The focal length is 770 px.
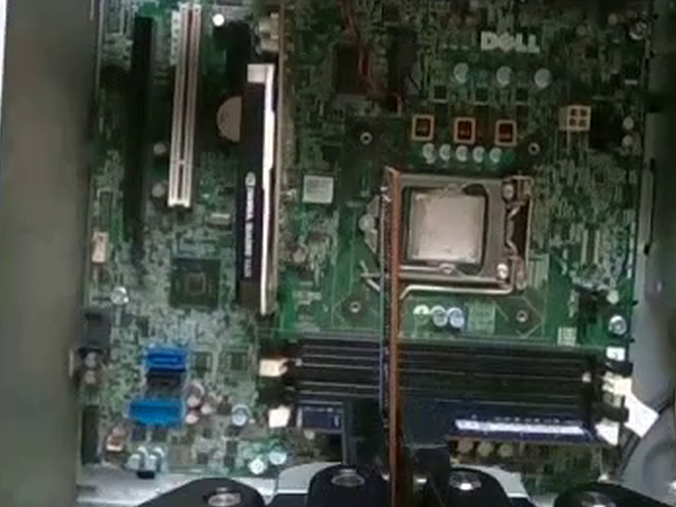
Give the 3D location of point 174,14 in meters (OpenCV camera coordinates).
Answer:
(-0.072, -0.106, 0.332)

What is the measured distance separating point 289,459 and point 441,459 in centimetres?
23.3

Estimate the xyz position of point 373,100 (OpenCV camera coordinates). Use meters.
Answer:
(0.016, -0.068, 0.340)

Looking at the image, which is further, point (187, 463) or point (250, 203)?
point (187, 463)

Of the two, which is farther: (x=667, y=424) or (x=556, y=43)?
(x=667, y=424)

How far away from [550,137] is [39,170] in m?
0.216

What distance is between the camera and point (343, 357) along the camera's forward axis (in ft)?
1.136

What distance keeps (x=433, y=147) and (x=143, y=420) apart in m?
0.177

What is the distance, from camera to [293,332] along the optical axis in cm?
35.0

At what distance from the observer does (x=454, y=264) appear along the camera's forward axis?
1.127 feet

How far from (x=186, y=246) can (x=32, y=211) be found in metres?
0.079

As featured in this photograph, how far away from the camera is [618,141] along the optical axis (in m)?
0.343

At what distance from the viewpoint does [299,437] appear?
1.161 feet

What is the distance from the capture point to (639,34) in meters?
0.337

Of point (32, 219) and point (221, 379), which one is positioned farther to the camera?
point (221, 379)

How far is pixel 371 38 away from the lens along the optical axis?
1.106 ft

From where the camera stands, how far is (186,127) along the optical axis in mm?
325

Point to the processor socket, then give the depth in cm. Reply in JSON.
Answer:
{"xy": [449, 225], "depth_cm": 34.1}
